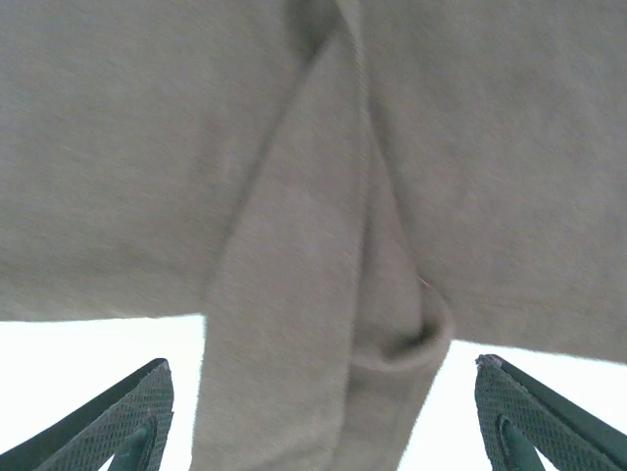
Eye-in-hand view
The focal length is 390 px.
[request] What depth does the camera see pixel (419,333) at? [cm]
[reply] 21.0 cm
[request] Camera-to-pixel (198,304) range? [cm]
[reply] 21.0 cm
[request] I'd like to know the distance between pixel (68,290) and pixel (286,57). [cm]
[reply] 16.8 cm
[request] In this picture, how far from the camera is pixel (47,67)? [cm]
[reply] 18.9 cm
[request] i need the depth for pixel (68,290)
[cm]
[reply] 20.0 cm
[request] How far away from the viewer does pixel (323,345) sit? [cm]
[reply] 19.7 cm
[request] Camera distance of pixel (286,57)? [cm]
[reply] 20.3 cm
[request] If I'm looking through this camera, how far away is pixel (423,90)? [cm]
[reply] 21.5 cm
